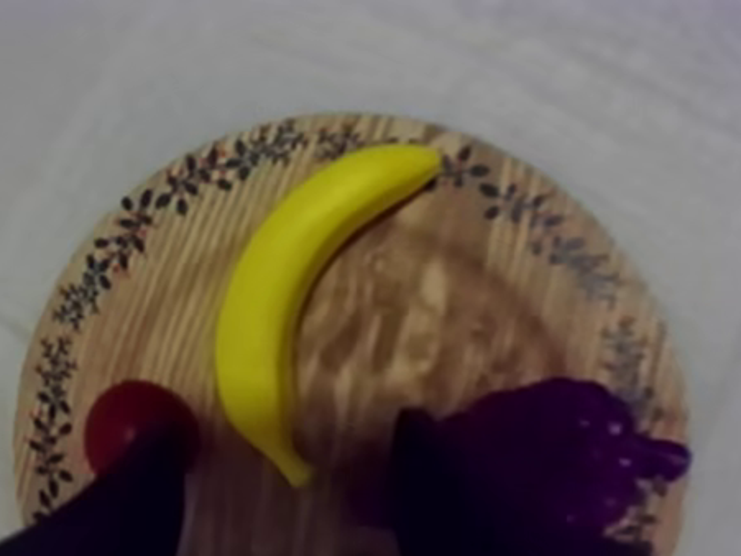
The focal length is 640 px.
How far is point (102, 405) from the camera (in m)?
0.28
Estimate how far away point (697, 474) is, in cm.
25.0
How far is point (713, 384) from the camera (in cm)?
25.5
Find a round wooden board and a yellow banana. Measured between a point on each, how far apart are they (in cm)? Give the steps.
Round wooden board: at (457, 313), depth: about 28.9 cm
Yellow banana: at (291, 301), depth: about 28.3 cm
Difference across the image: about 7.8 cm
Depth difference = 28.9 - 28.3 = 0.6 cm
Straight-line distance = sqrt(difference across the image^2 + depth difference^2) = sqrt(7.8^2 + 0.6^2) = 7.8 cm
